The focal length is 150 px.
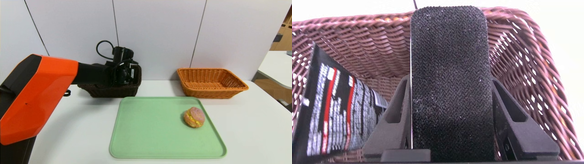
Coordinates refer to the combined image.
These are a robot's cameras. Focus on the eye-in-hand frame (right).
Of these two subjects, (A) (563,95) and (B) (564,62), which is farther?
(B) (564,62)

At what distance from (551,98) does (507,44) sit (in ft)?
0.245

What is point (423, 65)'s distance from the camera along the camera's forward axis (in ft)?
0.302

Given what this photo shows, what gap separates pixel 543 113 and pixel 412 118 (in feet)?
0.363

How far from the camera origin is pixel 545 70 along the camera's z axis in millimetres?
127

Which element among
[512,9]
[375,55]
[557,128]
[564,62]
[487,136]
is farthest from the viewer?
[564,62]

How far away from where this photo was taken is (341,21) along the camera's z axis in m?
0.163

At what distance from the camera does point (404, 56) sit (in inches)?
7.91

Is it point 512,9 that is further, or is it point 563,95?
point 512,9

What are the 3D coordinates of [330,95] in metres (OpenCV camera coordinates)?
(-0.076, 0.009, 0.103)

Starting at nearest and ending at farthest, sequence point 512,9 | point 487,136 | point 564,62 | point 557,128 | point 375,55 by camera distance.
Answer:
1. point 487,136
2. point 557,128
3. point 512,9
4. point 375,55
5. point 564,62

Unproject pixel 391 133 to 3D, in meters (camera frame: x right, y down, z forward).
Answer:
(-0.022, 0.024, 0.069)

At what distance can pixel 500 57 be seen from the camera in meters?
0.181

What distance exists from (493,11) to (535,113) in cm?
10.7

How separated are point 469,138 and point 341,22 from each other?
0.578 ft

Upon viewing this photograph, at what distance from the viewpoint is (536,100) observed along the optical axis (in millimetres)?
132

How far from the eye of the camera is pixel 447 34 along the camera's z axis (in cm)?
9.4

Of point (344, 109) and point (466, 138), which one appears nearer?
point (466, 138)

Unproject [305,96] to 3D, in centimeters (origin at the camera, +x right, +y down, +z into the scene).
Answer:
(-8.0, 0.8, 8.8)

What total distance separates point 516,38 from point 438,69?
11.0cm

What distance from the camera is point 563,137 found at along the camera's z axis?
10.7 centimetres

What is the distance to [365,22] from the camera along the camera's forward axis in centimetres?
15.8
